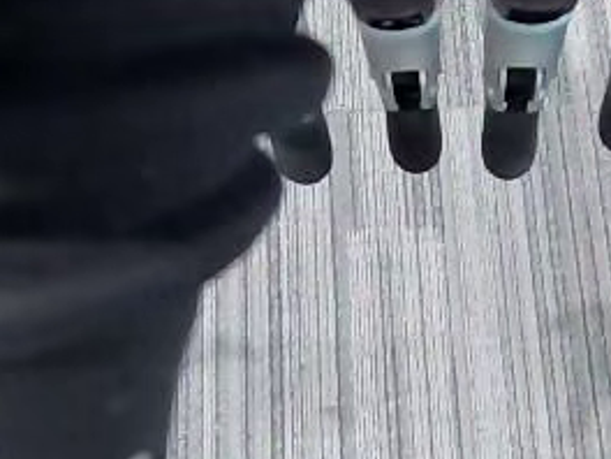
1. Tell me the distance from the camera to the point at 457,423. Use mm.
616 millimetres.
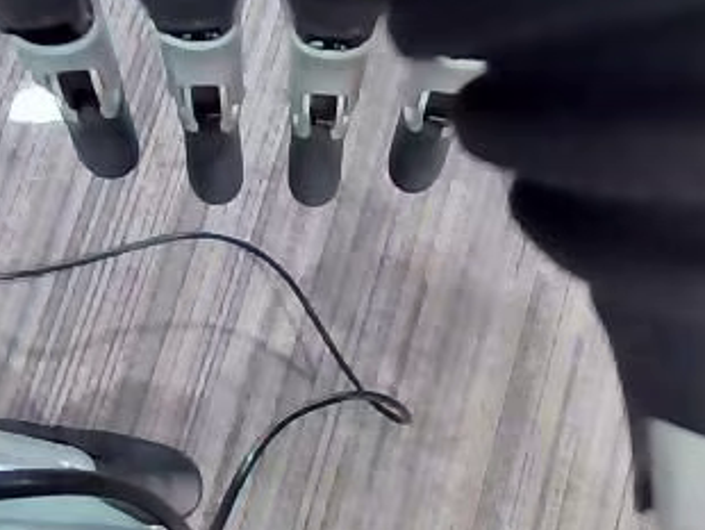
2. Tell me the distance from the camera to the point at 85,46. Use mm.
137 millimetres.
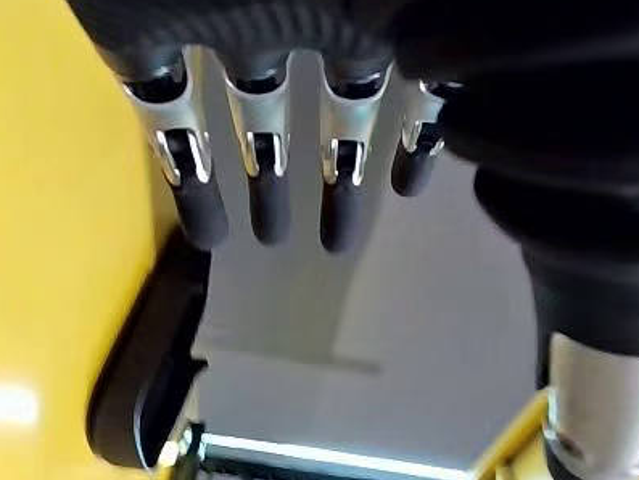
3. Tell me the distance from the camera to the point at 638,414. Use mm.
116 millimetres.
